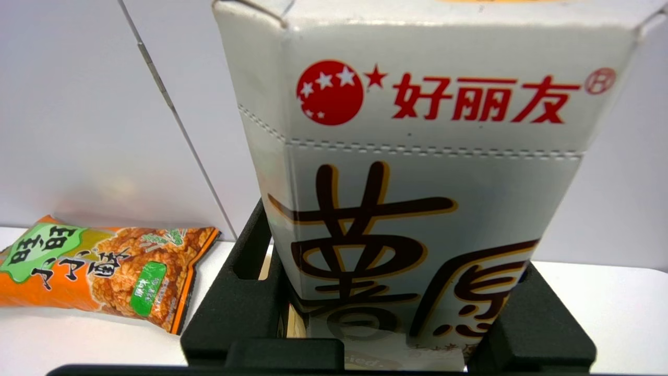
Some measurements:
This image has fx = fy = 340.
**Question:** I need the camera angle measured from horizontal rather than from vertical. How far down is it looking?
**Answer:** 42°

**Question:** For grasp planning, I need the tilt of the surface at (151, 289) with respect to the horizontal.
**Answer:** 27°

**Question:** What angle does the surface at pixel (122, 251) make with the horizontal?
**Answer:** 10°

